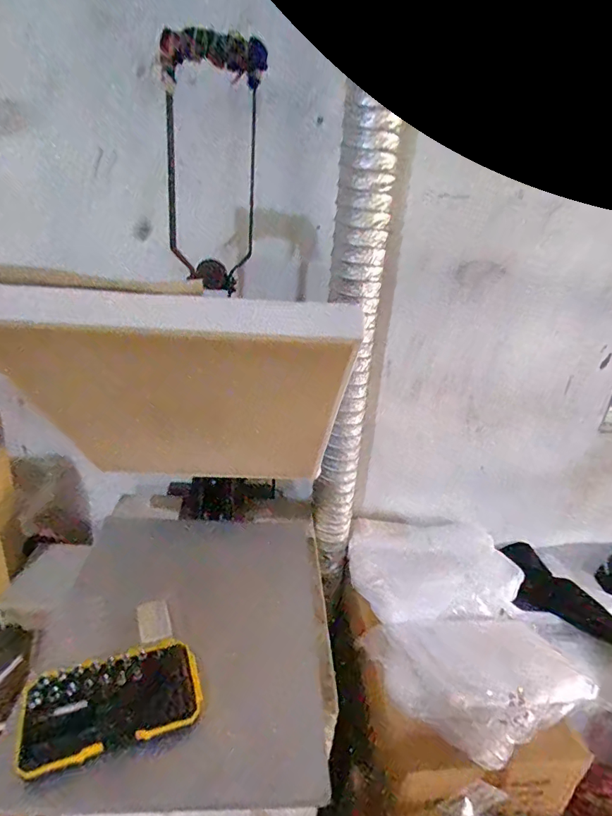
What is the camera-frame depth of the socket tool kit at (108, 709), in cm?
56.1
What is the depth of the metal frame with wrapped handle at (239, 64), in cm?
68.3
